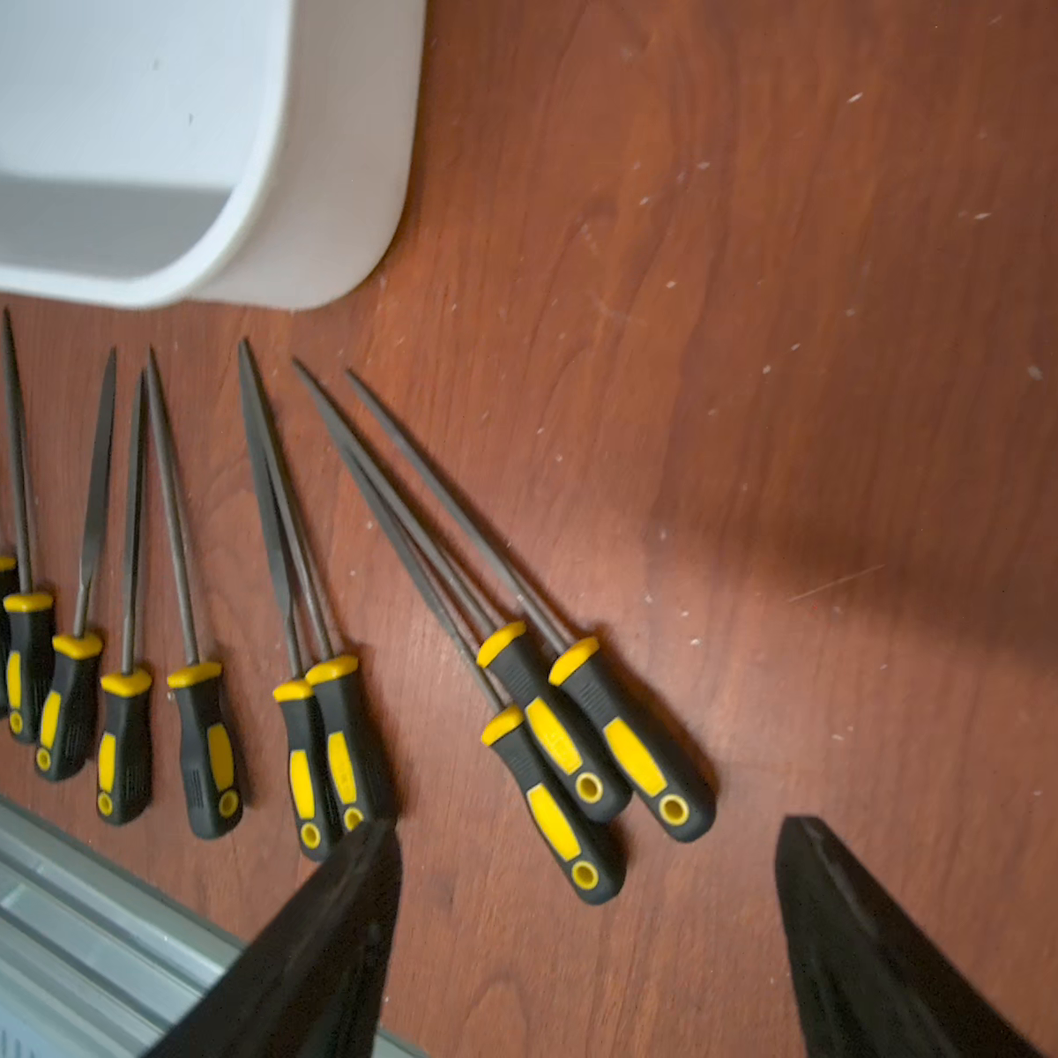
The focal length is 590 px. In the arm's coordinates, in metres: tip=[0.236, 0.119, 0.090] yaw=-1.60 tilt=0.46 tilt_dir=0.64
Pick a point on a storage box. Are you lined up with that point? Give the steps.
Storage box: pixel (342, 183)
Spot straight below the gripper: (684, 675)
Error right in the picture ~ -0.086 m
Error up in the picture ~ 0.125 m
Picture right, in the arm's axes = (cos(yaw), sin(yaw)) = (cos(-1.60), sin(-1.60)) = (-0.029, -1.000)
Picture up, in the arm's axes = (-sin(yaw), cos(yaw)) = (1.000, -0.029)
Move = error right * picture right + error up * picture up = -0.086 * (-0.029, -1.000) + 0.125 * (1.000, -0.029) = (0.127, 0.082) m
Target = tip + move = (0.236, 0.119) + (0.127, 0.082) = (0.363, 0.201) m
Distance to move = sqrt(0.127**2 + 0.082**2) = 0.151 m
Lined up (within 0.02 m)? 0.151 >= 0.02, so no
